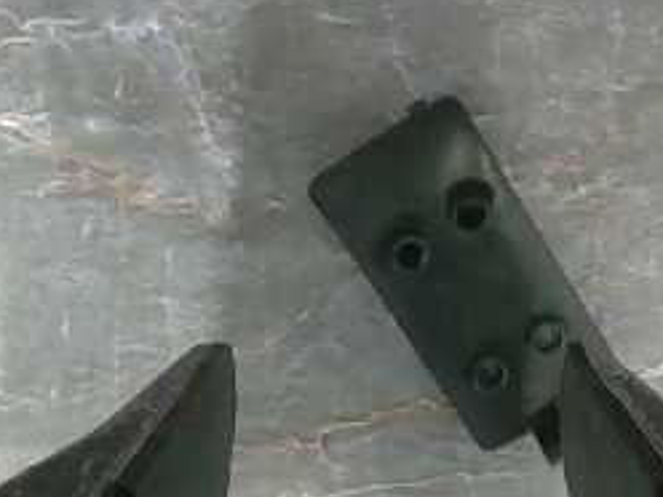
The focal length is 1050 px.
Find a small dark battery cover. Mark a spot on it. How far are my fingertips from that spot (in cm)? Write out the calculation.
Where the fingertips would meet: pixel (393, 370), depth ~ 14.9 cm
Small dark battery cover: pixel (423, 207), depth ~ 15.5 cm
Forward = object depth - fingertip depth = 15.5 - 14.9 = 0.6 cm
Right of the fingertips ~ 0.4 cm
Down from the fingertips ~ -2.3 cm
Total distance = sqrt(forward**2 + right**2 + down**2) = sqrt(0.6**2 + 0.4**2 + (-2.3)**2) = 2.4 cm
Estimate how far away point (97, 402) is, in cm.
16.6
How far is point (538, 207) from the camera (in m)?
0.172
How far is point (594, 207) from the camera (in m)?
0.174
